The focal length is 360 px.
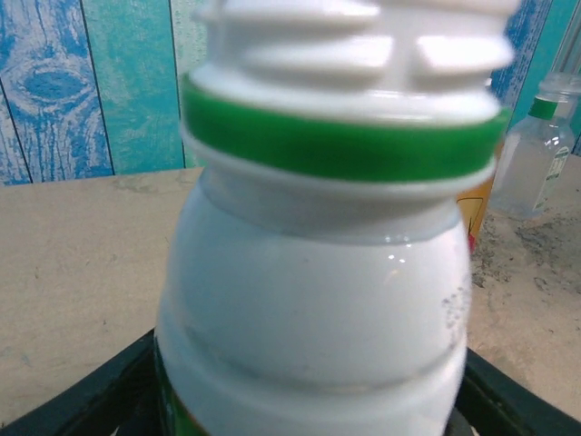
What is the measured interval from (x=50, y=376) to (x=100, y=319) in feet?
0.156

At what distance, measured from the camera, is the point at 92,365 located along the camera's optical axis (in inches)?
8.64

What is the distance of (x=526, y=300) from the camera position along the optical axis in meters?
0.297

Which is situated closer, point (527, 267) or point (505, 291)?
point (505, 291)

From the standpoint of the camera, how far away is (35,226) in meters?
0.350

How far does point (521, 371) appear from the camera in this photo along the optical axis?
234 mm

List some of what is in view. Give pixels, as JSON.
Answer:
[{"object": "uncapped white bottle", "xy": [317, 300]}]

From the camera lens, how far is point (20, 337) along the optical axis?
0.770 feet

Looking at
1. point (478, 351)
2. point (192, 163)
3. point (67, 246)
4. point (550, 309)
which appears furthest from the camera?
point (192, 163)

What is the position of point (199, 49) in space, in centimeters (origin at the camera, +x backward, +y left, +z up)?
(-45.6, 12.0, 21.9)

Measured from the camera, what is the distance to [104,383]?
0.199 feet

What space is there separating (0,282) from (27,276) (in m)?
0.018

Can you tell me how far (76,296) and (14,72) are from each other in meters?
0.293

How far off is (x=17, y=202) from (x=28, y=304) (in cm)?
18.7

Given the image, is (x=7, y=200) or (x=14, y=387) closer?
(x=14, y=387)

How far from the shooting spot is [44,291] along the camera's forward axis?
0.273m

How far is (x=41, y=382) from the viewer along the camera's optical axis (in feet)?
0.681

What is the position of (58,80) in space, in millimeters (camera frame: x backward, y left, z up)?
(-411, 274, 162)
